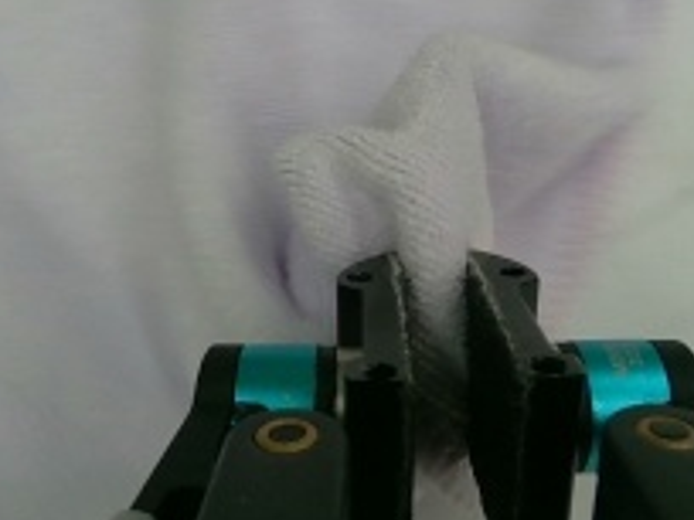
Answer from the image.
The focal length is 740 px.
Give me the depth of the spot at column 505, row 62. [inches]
About 5.4 inches
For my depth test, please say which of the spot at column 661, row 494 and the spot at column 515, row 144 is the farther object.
The spot at column 515, row 144
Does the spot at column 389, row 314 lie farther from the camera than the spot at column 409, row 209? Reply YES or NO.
NO
